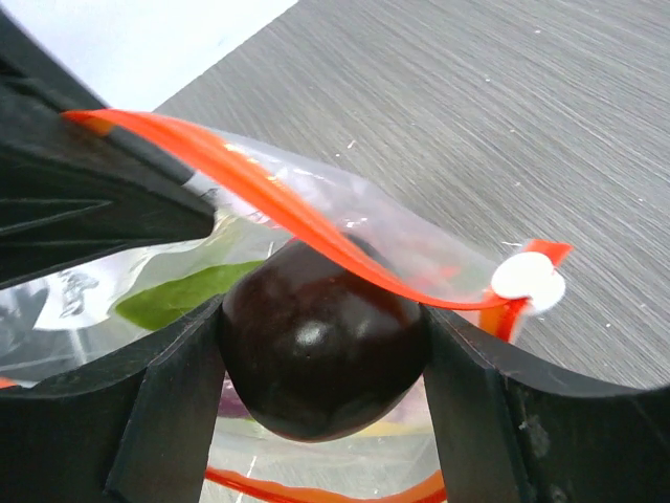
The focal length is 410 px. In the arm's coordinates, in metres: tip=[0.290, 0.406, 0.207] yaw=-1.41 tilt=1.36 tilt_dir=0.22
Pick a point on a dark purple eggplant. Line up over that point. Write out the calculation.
Dark purple eggplant: at (325, 348)
Going straight down, the gripper lands at: (323, 305)
Gap right in the picture ≈ 0.010 m
Gap up in the picture ≈ -0.025 m
Picture right, in the arm's axes = (cos(yaw), sin(yaw)) = (cos(-1.41), sin(-1.41)) = (0.160, -0.987)
Picture up, in the arm's axes = (-sin(yaw), cos(yaw)) = (0.987, 0.160)
Move = gap right × picture right + gap up × picture up = 0.010 × (0.160, -0.987) + (-0.025) × (0.987, 0.160) = (-0.023, -0.014) m
Goal = tip + move = (0.290, 0.406) + (-0.023, -0.014) = (0.267, 0.392) m
Distance to move = √((-0.023)² + (-0.014)²) = 0.027 m
Lined up to begin with (within 0.02 m)? 0.027 ≥ 0.02, so no
